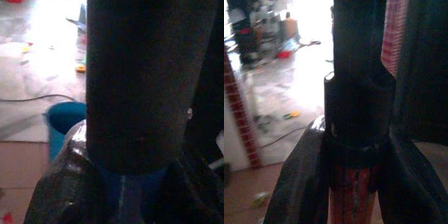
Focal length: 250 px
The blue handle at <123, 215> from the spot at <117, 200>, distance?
Roughly 0.9 cm.
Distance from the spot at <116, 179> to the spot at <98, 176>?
I get 0.6 cm.
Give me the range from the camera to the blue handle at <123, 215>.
Close to 7.5 cm.
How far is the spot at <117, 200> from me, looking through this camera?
The spot at <117, 200> sits about 6.8 cm away.
